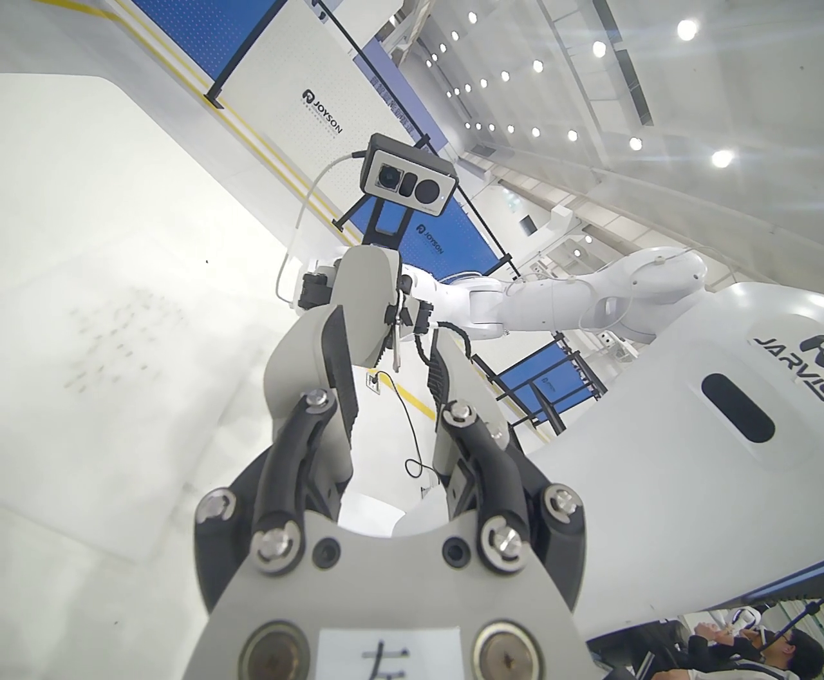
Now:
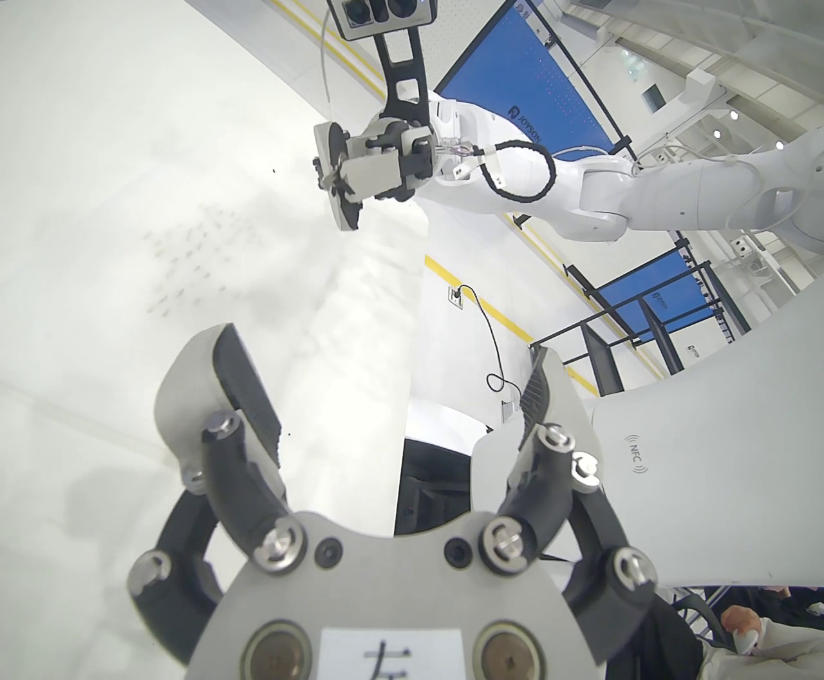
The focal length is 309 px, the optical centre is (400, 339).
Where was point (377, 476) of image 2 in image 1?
hidden
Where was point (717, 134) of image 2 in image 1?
[577, 253]
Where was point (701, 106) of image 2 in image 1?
[563, 232]
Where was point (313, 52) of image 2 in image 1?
[247, 160]
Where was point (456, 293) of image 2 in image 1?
[373, 379]
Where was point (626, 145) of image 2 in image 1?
[508, 260]
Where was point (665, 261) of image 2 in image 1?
[548, 351]
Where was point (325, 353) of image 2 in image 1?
[244, 434]
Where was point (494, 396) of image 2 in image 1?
[413, 482]
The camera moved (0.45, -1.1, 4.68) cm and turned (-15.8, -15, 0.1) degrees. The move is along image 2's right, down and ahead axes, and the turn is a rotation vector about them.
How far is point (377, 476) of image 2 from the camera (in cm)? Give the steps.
Same point in image 1: hidden, so can't triangulate
Estimated depth ≈ 31.9 cm
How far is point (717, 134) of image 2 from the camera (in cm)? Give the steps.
Same point in image 1: (577, 253)
Lens distortion: too large to triangulate
Estimated depth ≈ 343.9 cm
